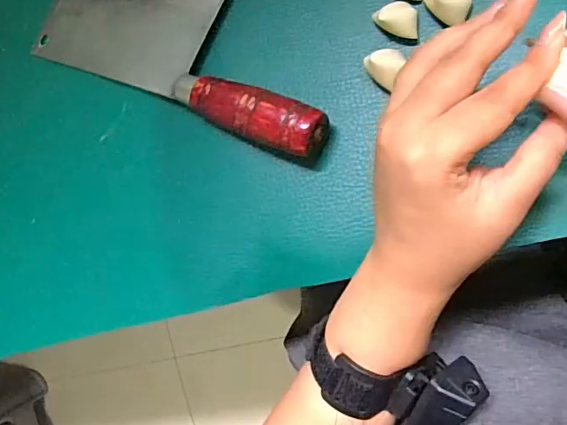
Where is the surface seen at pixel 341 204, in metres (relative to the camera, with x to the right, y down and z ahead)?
(0.034, -0.004, 0.312)

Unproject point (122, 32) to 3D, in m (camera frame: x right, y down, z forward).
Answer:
(-0.126, -0.134, 0.371)

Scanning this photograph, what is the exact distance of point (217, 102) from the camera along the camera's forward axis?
1.020 ft

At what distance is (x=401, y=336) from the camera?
0.878 ft

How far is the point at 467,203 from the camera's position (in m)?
0.224

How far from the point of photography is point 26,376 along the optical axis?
1.204 meters

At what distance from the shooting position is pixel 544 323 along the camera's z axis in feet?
1.303

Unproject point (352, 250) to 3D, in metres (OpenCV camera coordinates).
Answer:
(0.041, 0.022, 0.310)

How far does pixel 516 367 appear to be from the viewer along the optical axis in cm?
30.6

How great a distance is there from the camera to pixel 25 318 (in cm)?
40.5

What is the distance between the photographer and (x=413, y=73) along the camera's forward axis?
0.766 feet

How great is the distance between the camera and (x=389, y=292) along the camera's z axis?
0.259 meters
